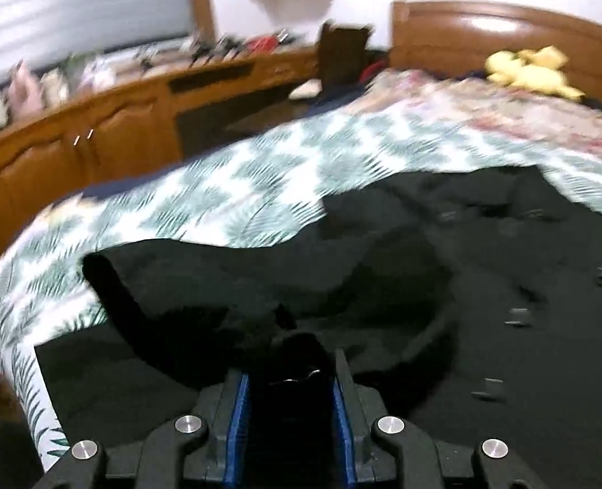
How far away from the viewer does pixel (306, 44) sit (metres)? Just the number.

1.986

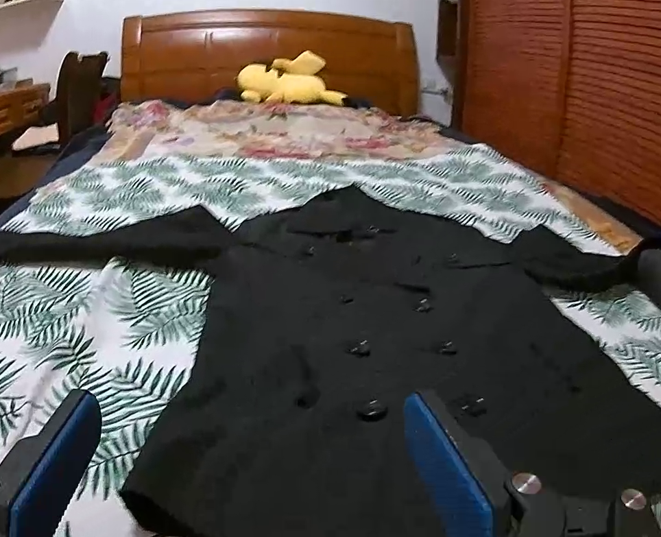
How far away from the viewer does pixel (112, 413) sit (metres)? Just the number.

0.269

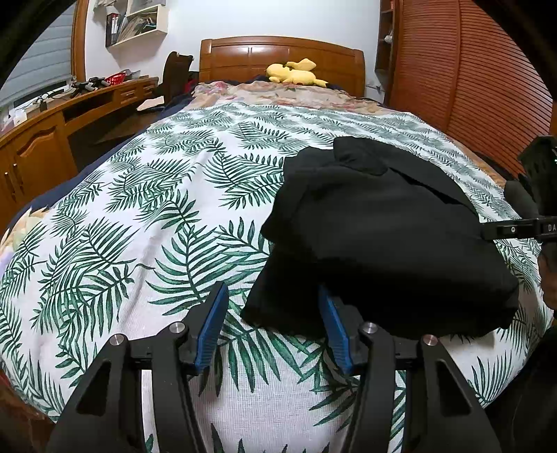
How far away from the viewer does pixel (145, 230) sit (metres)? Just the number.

0.180

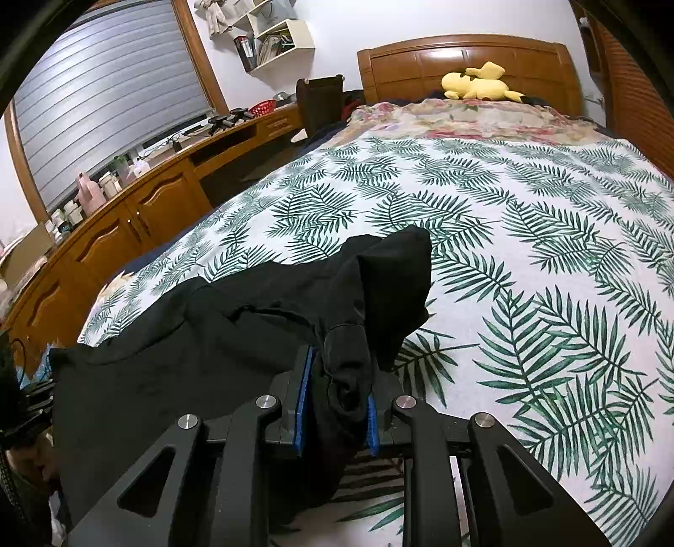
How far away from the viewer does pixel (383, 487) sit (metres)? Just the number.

0.127

